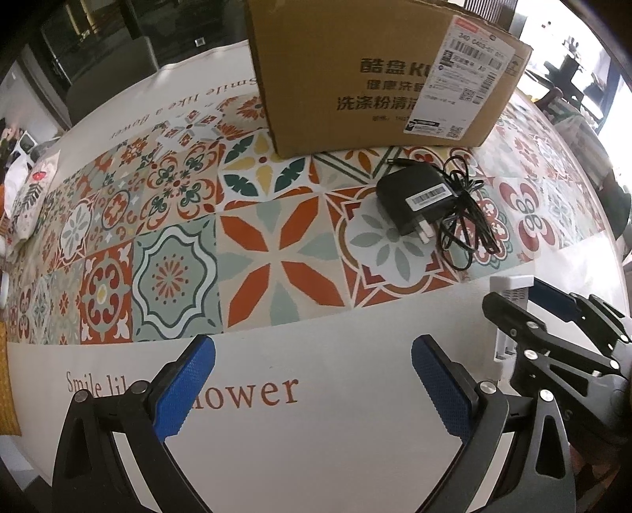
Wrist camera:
Of point [115, 226] and point [410, 186], the camera is farther from point [115, 226].
From where the picture was taken, point [319, 120] is about 17 centimeters away.
The actual distance between point [303, 246] and point [410, 186] is close to 9 centimeters.
Of point [355, 139] and point [437, 384], the one sitting further away is point [355, 139].
The depth of point [303, 246] is 18 centimeters.
As far as I can tell, point [304, 277] is 17 centimeters from the camera.
